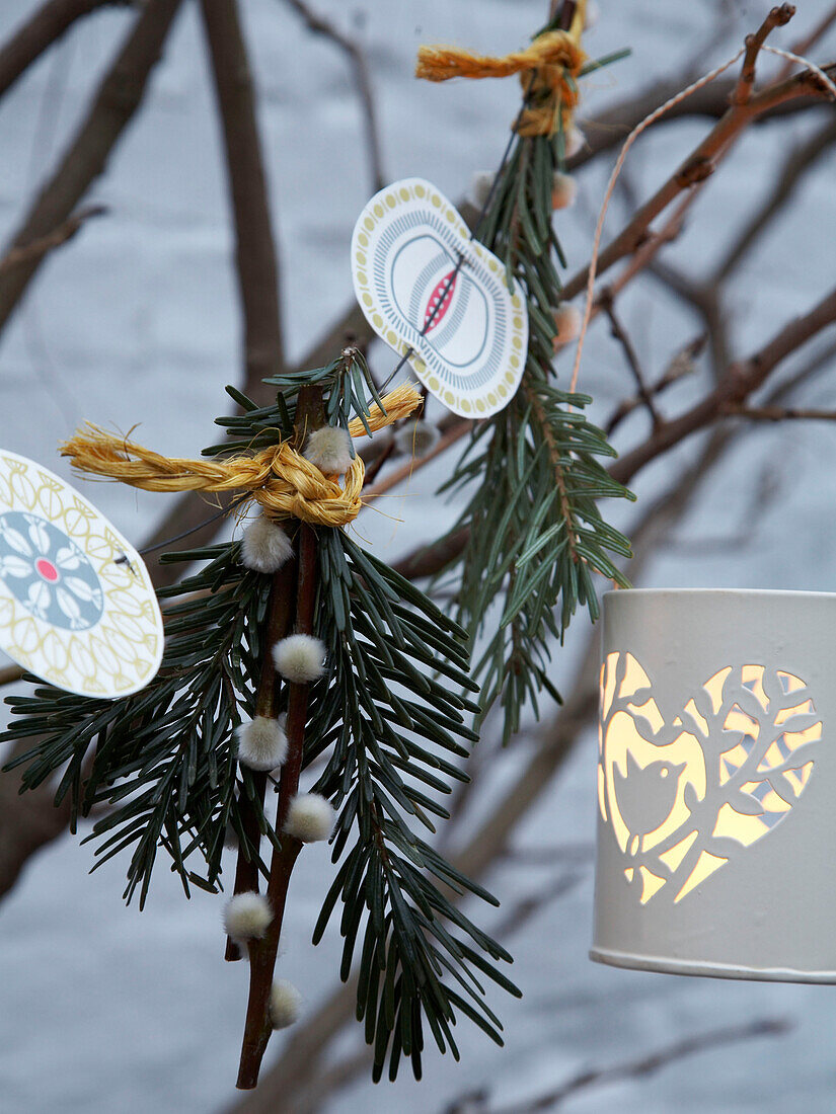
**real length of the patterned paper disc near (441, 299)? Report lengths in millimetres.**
Approximately 62 mm.

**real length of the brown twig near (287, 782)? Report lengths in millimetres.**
Approximately 155 mm.

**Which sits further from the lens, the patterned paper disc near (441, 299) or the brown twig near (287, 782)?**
The patterned paper disc.

